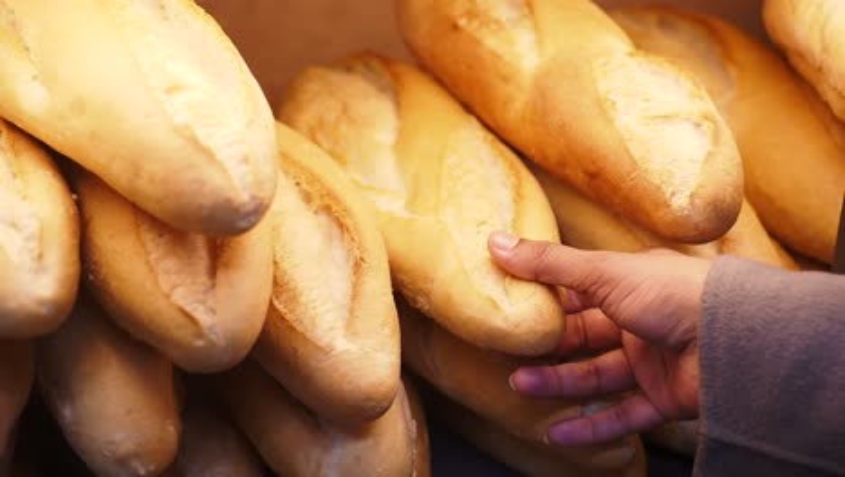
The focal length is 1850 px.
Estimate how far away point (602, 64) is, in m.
1.060
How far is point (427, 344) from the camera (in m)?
1.060
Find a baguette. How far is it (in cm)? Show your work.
Position in the image: (434, 197)
Opposite edges: (336, 67), (549, 349)
Span in pixels = sqrt((549 - 336)**2 + (349 - 67)**2) = 353 px
Actual span ~ 20.0 cm
Distance = focal length * actual span / span in pixels = 1850 * 20.0 / 353 = 104.8 cm
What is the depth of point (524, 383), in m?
1.032
